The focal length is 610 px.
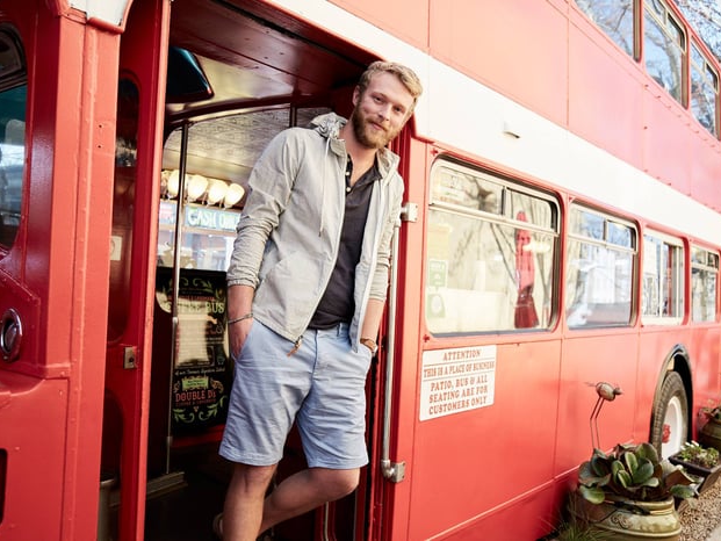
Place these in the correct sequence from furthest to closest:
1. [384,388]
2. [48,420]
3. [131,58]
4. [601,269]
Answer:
[601,269] → [384,388] → [131,58] → [48,420]

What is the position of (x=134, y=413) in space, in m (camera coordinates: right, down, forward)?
(-0.60, 0.38, 1.63)

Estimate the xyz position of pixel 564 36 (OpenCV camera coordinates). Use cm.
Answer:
(119, -136, 355)

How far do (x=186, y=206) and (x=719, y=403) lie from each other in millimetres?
5931

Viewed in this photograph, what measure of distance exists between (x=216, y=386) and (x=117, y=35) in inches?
117

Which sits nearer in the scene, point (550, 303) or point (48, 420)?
point (48, 420)

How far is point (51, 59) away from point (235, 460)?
1232 millimetres

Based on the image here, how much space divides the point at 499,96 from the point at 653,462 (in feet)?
8.01

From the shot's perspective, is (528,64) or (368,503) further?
(528,64)

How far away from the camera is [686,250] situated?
5.55 m

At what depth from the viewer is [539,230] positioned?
339 cm

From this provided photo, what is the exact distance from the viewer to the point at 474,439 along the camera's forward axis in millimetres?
2899

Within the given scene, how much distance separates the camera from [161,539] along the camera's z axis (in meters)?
2.77

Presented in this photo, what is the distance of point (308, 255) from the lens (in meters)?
2.00

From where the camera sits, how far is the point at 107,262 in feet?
4.91

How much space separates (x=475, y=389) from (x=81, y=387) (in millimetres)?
1894

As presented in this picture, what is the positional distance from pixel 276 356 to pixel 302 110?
4.81 ft

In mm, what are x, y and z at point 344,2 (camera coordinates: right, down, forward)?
(-58, -951, 2170)

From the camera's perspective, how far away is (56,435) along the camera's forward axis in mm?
1400

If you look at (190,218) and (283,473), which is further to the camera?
(190,218)

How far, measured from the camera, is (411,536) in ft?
8.42

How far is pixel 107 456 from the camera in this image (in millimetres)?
2008

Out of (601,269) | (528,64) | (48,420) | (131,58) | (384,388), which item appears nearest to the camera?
(48,420)
